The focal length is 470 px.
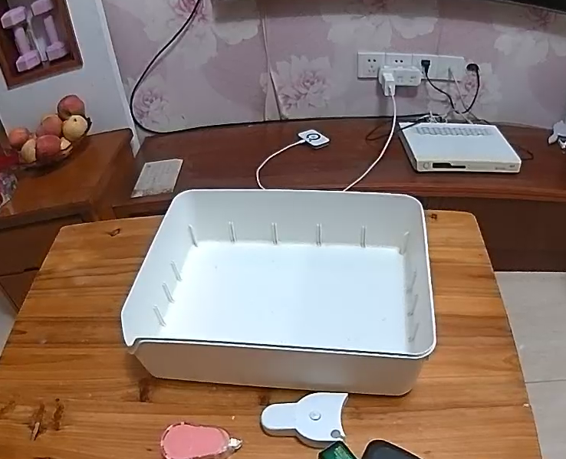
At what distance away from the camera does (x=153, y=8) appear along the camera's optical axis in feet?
4.213

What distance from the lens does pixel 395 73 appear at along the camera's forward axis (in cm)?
138.6

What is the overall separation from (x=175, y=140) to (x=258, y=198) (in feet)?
3.341

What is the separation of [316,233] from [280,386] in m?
0.228

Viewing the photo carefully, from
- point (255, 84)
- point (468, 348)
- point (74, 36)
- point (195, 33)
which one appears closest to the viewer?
point (468, 348)

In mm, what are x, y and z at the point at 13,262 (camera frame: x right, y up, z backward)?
(-791, -55, -1236)

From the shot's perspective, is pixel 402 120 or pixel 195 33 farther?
pixel 402 120

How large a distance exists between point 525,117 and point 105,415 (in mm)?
1567

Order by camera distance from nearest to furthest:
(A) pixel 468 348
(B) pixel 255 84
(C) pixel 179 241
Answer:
(A) pixel 468 348
(C) pixel 179 241
(B) pixel 255 84

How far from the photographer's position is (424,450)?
0.402 m

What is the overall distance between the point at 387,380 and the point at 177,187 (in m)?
0.996

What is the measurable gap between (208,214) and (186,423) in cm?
28.5

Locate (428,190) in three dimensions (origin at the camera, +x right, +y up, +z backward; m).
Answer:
(0.381, 0.115, -1.221)

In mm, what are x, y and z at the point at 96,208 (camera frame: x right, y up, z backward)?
(-473, 73, -1151)

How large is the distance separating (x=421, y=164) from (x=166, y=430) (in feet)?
3.334

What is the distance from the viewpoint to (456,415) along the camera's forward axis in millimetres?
426

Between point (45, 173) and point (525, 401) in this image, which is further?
point (45, 173)

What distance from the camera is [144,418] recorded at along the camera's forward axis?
1.487 ft

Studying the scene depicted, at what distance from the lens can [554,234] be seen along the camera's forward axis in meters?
1.315

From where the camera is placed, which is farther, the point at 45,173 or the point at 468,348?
the point at 45,173

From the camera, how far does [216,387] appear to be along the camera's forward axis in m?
0.477

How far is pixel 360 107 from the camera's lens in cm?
150.8

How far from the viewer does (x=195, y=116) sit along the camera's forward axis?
153.9cm
